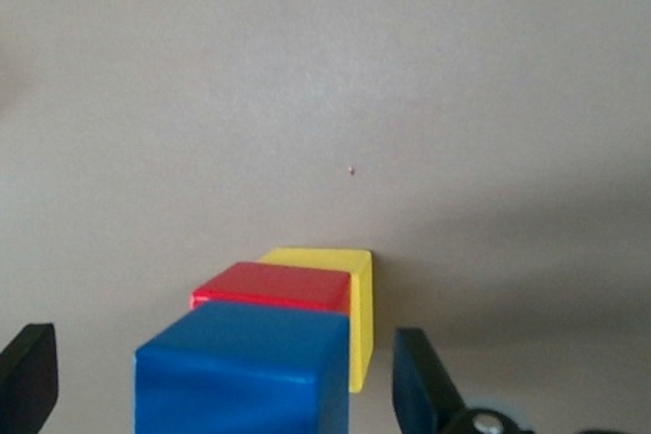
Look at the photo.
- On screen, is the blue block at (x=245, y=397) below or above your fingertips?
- Below
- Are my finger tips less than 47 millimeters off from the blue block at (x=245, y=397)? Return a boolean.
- True
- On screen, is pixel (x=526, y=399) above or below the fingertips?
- Below
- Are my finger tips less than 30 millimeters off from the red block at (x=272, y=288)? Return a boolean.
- False
